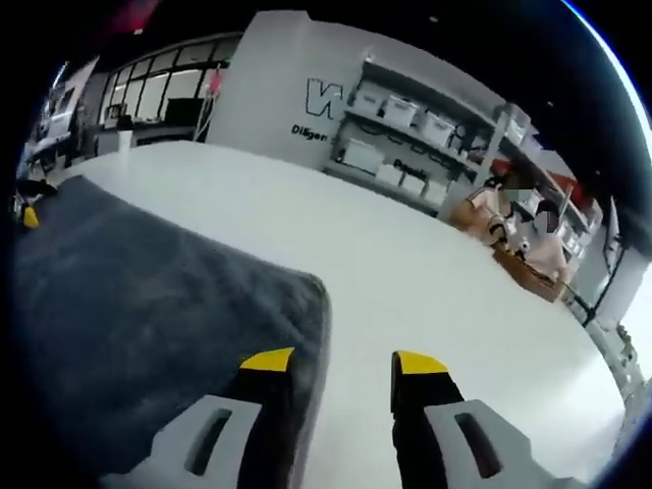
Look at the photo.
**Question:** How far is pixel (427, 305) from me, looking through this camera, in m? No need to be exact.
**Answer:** 0.28 m or so.

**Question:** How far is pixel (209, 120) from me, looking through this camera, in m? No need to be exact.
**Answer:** 1.98 m or so.

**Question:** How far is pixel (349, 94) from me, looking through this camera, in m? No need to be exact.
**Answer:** 2.03 m or so.

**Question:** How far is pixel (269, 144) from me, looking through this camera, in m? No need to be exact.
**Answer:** 2.36 m or so.

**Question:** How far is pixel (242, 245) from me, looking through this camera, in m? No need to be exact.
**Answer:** 0.26 m or so.

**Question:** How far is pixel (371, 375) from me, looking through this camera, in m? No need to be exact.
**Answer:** 0.16 m or so.

